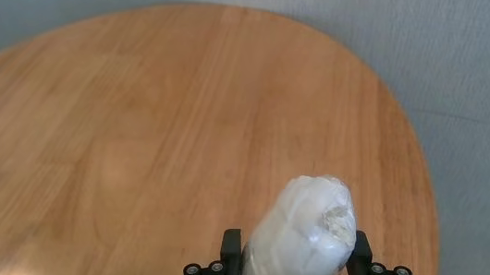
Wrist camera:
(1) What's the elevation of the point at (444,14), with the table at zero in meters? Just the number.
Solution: 0.022
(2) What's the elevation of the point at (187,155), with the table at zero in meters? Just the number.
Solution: 0.000
